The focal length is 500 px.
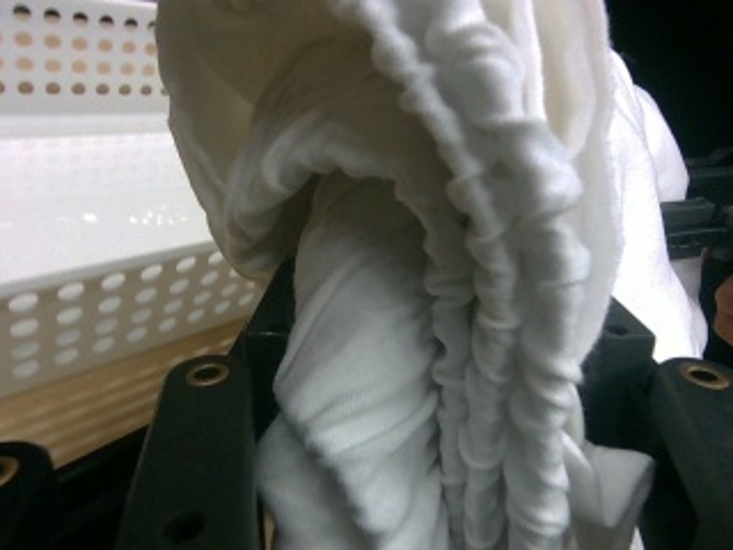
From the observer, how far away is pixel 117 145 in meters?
0.35

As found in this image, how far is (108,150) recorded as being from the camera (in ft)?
1.12

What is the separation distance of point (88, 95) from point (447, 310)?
36.0 cm

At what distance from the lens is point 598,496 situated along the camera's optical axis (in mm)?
62

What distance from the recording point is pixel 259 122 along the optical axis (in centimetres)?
7.5

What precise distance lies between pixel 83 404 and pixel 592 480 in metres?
0.23

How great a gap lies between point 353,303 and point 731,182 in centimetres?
22.7

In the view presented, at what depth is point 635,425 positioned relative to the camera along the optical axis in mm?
71

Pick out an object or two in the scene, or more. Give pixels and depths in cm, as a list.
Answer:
- white basket (33, 230): 27.9 cm

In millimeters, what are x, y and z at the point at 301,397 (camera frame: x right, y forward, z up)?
(-9, 67, -17)

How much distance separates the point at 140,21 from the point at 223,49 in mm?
310

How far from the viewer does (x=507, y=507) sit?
6.5 centimetres

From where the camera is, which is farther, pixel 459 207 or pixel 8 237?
pixel 8 237

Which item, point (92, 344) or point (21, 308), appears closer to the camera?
point (21, 308)

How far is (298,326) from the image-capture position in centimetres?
7.2

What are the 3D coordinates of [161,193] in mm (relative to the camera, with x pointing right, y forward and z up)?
(-137, 336, 54)

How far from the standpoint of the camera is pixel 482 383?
0.06 metres

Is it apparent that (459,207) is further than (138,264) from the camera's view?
No
